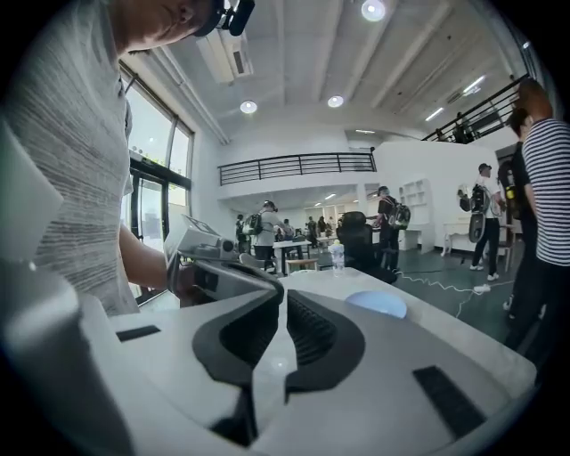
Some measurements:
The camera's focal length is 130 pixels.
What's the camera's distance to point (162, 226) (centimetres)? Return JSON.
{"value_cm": 234.4}

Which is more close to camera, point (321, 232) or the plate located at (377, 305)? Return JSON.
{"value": "plate located at (377, 305)"}

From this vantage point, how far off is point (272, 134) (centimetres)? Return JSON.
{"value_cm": 436.6}

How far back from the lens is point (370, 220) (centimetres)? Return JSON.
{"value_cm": 367.4}

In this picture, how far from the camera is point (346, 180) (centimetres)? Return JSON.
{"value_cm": 441.9}

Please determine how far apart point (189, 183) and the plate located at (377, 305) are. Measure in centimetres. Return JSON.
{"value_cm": 439.8}

